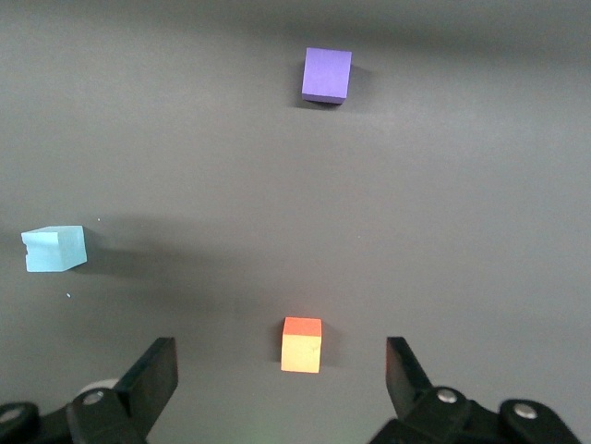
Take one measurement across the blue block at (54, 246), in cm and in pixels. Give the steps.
True size ≈ 7.0 cm
Edge pixels: (52, 227), (57, 271)
Apparent size = sqrt((57 - 52)^2 + (271 - 227)^2) = 44 px
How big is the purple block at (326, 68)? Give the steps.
True size ≈ 7.1 cm
Edge pixels: (323, 103), (329, 49)
Apparent size = sqrt((329 - 323)^2 + (103 - 49)^2) = 54 px
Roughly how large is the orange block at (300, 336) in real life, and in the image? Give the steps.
True size ≈ 8.7 cm
Edge pixels: (299, 372), (302, 317)
Apparent size = sqrt((302 - 299)^2 + (372 - 317)^2) = 55 px
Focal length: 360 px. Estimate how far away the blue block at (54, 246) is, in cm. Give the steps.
Depth = focal length * true size / apparent size = 360 * 7.0 / 44 = 57.3 cm
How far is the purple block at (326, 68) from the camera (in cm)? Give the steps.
Depth = focal length * true size / apparent size = 360 * 7.1 / 54 = 47.3 cm
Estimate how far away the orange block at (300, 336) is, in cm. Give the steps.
Depth = focal length * true size / apparent size = 360 * 8.7 / 55 = 56.9 cm
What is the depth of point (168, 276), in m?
0.60
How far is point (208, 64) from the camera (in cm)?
53.9
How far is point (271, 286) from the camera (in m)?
0.60
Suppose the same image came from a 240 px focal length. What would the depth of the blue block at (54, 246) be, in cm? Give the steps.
Depth = focal length * true size / apparent size = 240 * 7.0 / 44 = 38.2 cm
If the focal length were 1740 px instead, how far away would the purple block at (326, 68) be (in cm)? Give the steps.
Depth = focal length * true size / apparent size = 1740 * 7.1 / 54 = 228.8 cm
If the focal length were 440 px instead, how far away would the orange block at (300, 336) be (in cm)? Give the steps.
Depth = focal length * true size / apparent size = 440 * 8.7 / 55 = 69.6 cm
